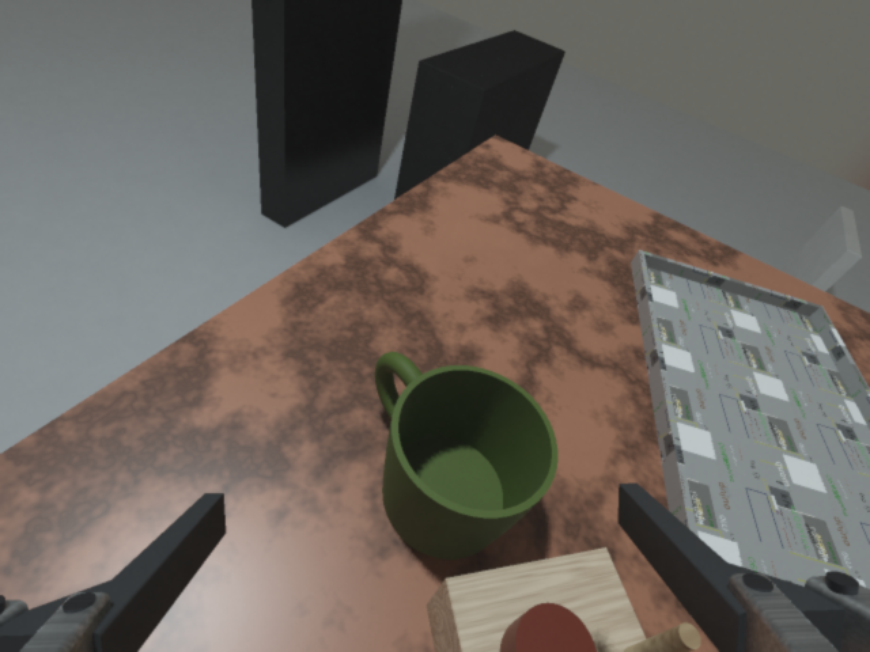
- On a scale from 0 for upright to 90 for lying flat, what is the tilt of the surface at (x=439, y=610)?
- approximately 0°
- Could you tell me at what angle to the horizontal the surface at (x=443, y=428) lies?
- approximately 84°
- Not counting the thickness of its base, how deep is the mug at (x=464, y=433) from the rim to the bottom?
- approximately 5.4 cm
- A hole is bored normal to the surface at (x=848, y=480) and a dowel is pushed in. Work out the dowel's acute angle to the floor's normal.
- approximately 0°
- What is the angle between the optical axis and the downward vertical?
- approximately 45°
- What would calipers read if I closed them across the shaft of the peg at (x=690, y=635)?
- approximately 0.7 cm
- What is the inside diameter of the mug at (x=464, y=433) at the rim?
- approximately 6.7 cm
